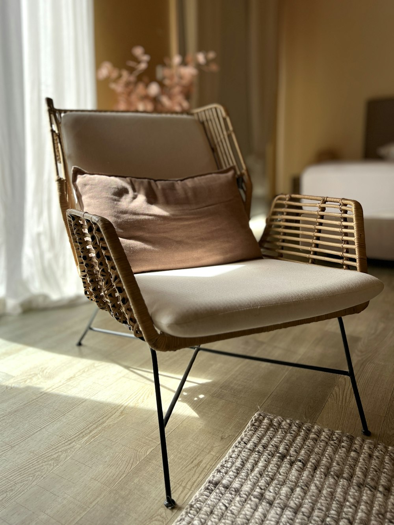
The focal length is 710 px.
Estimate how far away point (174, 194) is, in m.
1.86
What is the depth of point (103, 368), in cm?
198.0
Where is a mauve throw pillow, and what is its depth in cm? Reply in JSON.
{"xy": [171, 217], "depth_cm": 180.6}
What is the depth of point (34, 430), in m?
1.68
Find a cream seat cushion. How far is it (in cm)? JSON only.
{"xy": [249, 294], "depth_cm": 148.3}
